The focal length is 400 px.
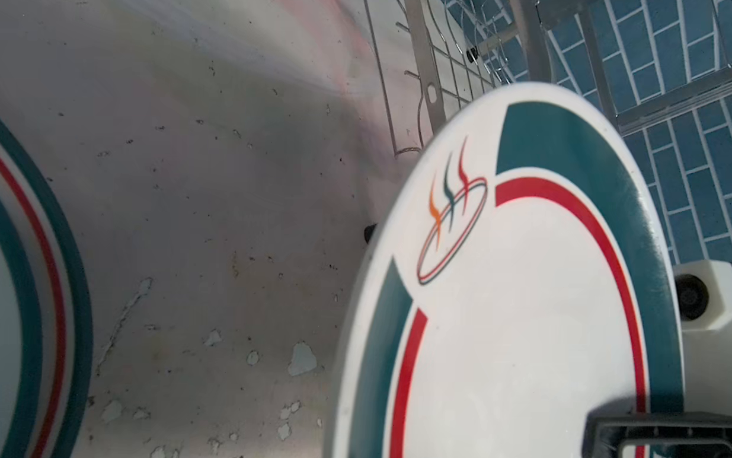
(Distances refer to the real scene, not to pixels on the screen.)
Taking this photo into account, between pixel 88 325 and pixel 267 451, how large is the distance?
0.10 meters

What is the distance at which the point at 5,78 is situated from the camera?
0.551 ft

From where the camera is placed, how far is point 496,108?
96 millimetres

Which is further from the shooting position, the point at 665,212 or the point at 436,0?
the point at 665,212

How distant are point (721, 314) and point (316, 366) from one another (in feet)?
0.66

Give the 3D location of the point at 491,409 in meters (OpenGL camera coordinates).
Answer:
(0.036, -0.049, -0.107)

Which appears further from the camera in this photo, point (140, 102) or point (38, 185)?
point (140, 102)

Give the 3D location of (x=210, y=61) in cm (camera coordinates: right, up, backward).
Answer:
(-8.3, 8.4, -23.7)

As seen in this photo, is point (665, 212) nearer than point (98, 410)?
No

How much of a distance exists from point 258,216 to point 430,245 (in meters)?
0.17

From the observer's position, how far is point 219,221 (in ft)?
0.70

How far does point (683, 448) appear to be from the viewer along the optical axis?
0.15m

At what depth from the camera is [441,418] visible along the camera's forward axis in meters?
0.09

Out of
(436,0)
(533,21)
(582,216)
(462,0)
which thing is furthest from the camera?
(462,0)

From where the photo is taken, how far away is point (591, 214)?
13.8 cm

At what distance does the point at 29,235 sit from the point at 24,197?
1.1cm

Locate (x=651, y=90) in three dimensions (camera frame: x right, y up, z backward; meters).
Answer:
(0.575, 0.257, -0.773)

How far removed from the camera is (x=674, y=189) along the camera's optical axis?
0.68 meters

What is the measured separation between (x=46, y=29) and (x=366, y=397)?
20.1 centimetres

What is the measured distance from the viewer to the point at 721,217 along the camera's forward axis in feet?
2.04

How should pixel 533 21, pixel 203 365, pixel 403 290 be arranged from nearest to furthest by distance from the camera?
pixel 403 290
pixel 203 365
pixel 533 21

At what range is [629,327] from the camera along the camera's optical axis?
0.15 meters

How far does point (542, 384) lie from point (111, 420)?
0.526ft
